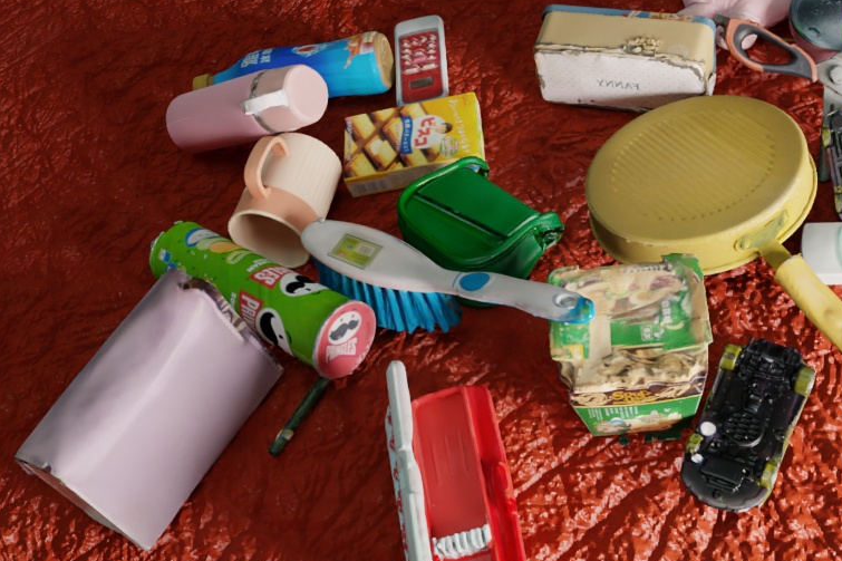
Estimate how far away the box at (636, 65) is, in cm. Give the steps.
Edges: (533, 51), (716, 68)
Physical size parallel to the image plane ≈ 17.8 cm
Apparent size = sqrt((716 - 533)^2 + (68 - 51)^2) = 184 px
Focal length ≈ 1020 px
Depth = focal length * physical size / apparent size = 1020 * 17.8 / 184 = 98.7 cm
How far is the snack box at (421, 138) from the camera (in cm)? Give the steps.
Edges: (343, 159), (482, 130)
Physical size parallel to the image plane ≈ 14.3 cm
Apparent size = sqrt((482 - 343)^2 + (159 - 130)^2) = 142 px
Depth = focal length * physical size / apparent size = 1020 * 14.3 / 142 = 102.7 cm
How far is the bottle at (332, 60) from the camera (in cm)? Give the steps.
Edges: (194, 78), (393, 64)
Physical size parallel to the image plane ≈ 21.6 cm
Apparent size = sqrt((393 - 194)^2 + (78 - 64)^2) = 199 px
Depth = focal length * physical size / apparent size = 1020 * 21.6 / 199 = 110.7 cm
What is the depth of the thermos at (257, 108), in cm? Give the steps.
Edges: (166, 128), (327, 89)
Physical size parallel to the image plane ≈ 16.7 cm
Apparent size = sqrt((327 - 166)^2 + (128 - 89)^2) = 166 px
Depth = focal length * physical size / apparent size = 1020 * 16.7 / 166 = 102.6 cm
